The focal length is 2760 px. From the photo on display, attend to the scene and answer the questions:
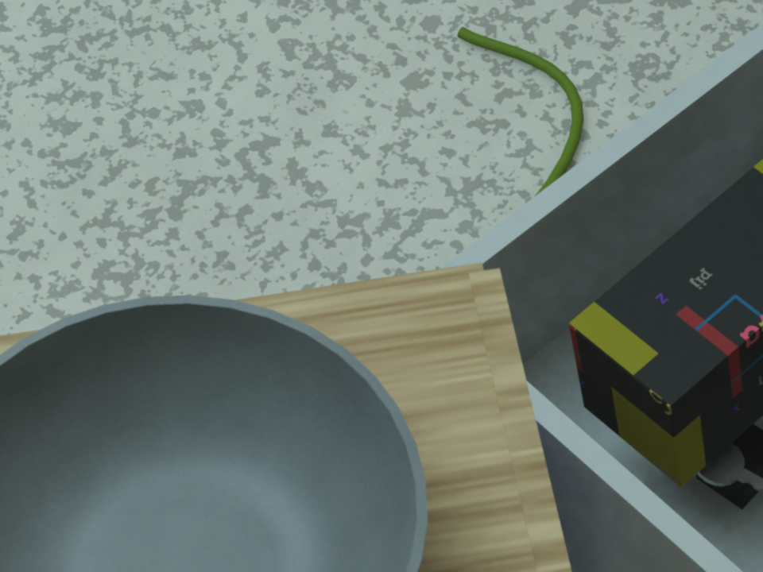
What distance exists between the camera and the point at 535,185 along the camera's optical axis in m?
1.485

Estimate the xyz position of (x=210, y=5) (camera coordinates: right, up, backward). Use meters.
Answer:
(-0.097, 0.158, -1.564)

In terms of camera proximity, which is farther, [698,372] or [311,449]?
[698,372]

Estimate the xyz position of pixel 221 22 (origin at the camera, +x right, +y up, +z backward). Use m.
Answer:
(-0.090, 0.148, -1.556)

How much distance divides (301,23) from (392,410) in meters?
0.788

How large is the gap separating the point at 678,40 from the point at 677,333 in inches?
12.30

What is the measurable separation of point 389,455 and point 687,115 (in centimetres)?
61.0

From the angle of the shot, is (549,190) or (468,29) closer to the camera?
(549,190)

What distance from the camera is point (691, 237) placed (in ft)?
4.273

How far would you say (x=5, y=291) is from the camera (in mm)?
1454

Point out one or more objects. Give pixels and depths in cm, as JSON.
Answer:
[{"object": "key", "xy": [730, 469], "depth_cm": 134.0}]

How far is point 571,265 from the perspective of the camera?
4.534 ft

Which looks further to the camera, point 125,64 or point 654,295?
point 125,64

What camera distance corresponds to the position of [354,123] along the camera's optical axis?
151.3cm

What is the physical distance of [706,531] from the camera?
1357mm

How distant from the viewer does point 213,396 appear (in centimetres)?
82.3

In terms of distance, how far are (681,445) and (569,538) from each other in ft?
0.240

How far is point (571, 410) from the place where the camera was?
139.9 cm
